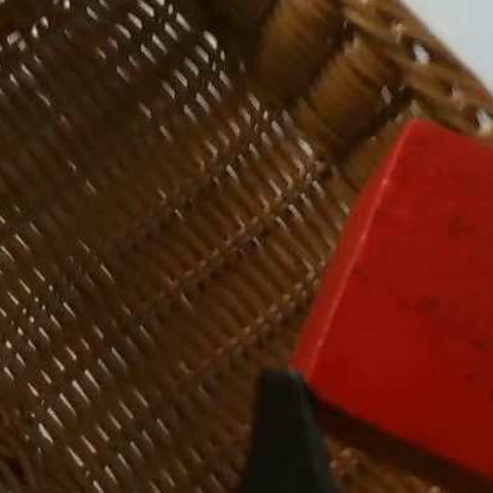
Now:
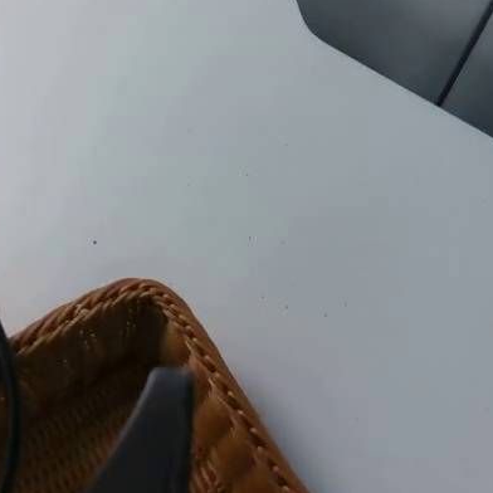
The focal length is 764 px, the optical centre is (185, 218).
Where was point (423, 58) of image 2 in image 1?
out of view
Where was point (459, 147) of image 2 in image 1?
out of view
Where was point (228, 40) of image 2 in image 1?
out of view
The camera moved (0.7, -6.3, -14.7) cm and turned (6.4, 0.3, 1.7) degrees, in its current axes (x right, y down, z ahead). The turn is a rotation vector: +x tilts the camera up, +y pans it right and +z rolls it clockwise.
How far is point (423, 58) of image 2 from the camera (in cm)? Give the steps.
Same point in image 1: out of view, so can't triangulate
Depth ≈ 67.7 cm
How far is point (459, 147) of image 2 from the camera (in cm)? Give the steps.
Same point in image 1: out of view, so can't triangulate
Depth ≈ 57.5 cm
